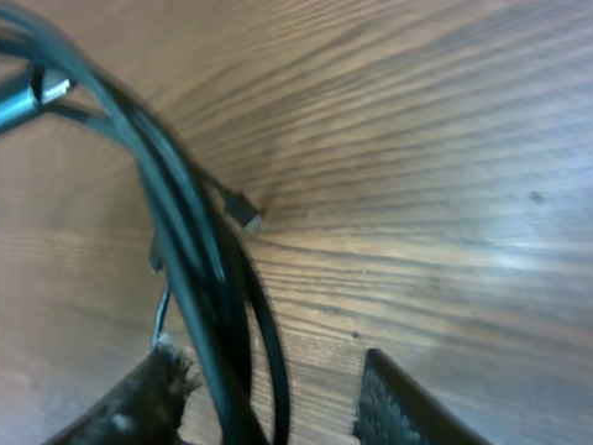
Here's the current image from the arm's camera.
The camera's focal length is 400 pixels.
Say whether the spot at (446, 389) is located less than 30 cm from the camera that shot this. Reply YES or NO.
YES
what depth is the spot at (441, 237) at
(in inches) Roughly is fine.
It's about 8 in away.
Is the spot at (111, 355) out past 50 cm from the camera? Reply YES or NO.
NO
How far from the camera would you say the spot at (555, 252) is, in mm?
Close to 167 mm.
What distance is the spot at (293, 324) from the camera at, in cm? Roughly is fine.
Its depth is about 24 cm.
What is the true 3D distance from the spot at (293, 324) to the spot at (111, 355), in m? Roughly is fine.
That's roughly 0.20 m.
